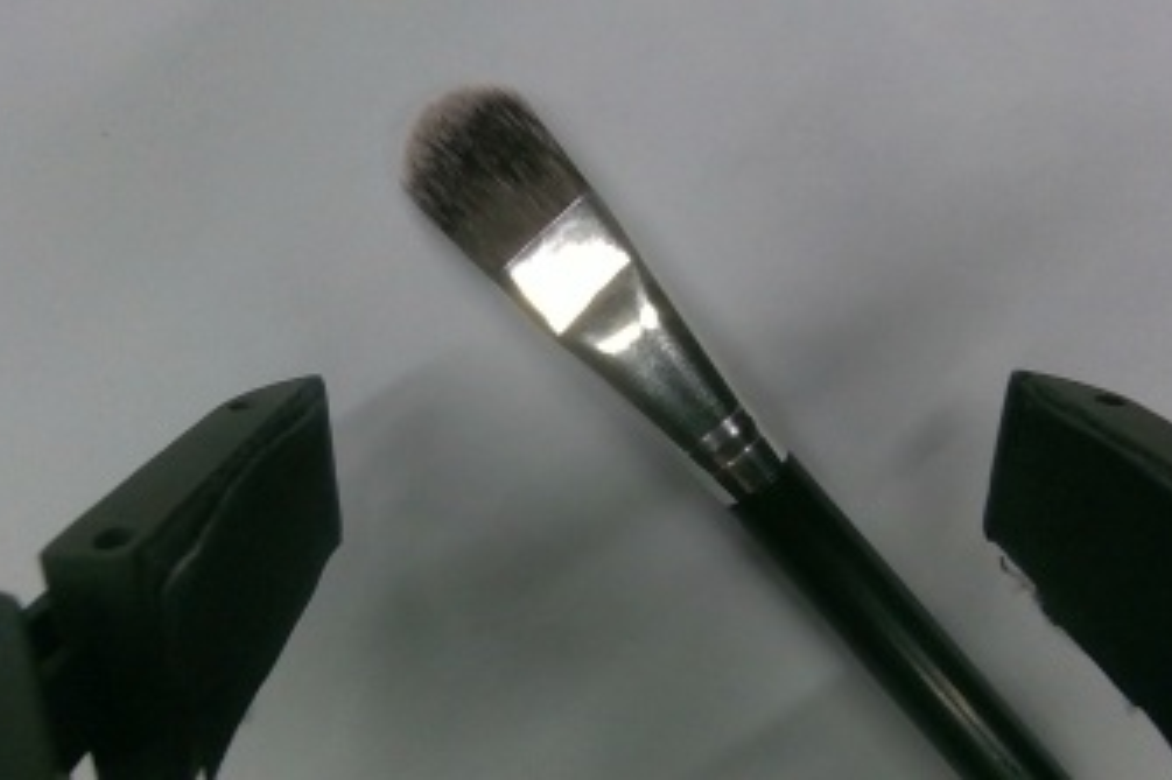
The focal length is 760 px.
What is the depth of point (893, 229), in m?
0.112
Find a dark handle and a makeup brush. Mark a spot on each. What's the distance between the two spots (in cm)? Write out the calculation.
Dark handle: pixel (837, 568), depth ~ 10.5 cm
Makeup brush: pixel (498, 187), depth ~ 10.8 cm
Difference across the image ~ 7.1 cm
Depth difference = 10.8 - 10.5 = 0.3 cm
Straight-line distance = sqrt(difference across the image**2 + depth difference**2) = sqrt(7.1**2 + 0.3**2) = 7.1 cm
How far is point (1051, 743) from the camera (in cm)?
11.3
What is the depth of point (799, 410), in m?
0.113
